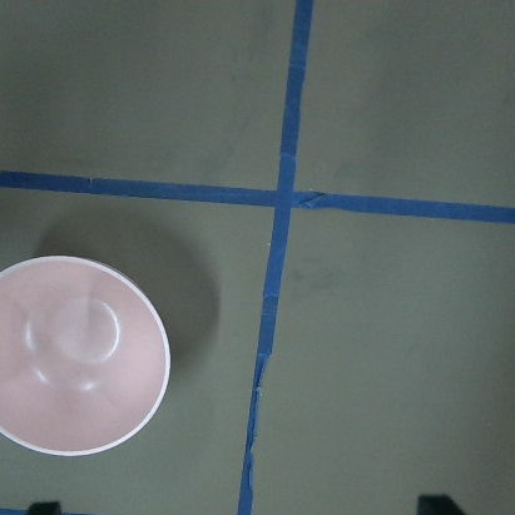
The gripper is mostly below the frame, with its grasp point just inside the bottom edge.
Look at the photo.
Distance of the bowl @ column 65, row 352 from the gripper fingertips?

24.4 cm.

